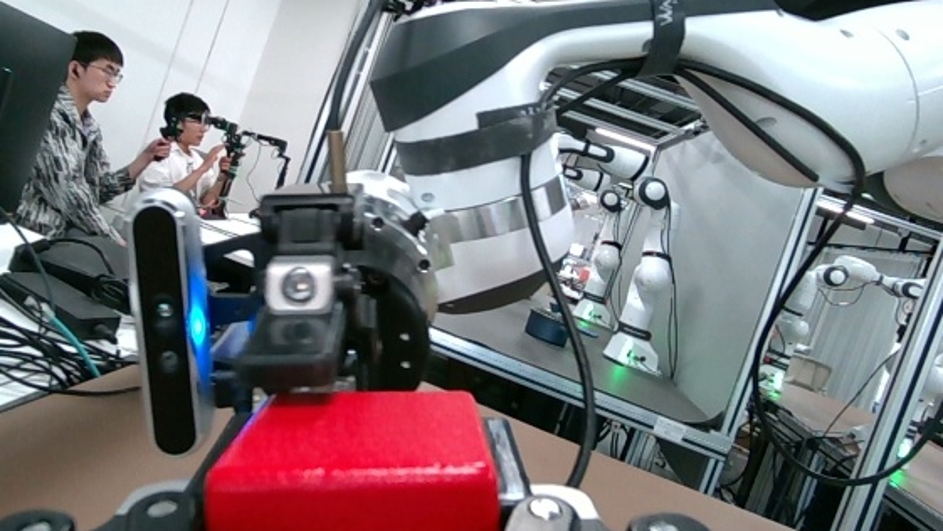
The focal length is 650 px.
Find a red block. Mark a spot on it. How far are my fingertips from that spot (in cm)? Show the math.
Where the fingertips would meet: pixel (369, 450), depth ≈ 16.4 cm
Red block: pixel (347, 494), depth ≈ 10.3 cm
Forward = object depth − fingertip depth = 10.3 − 16.4 = -6.1 cm
Right of the fingertips ≈ 0.0 cm
Down from the fingertips ≈ -1.6 cm
Straight-line distance = √(forward² + right² + down²) = √((-6.1)² + 0.0² + (-1.6)²) = 6.3 cm
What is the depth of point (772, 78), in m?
0.32
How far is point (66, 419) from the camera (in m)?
0.72
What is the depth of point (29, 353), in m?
0.81
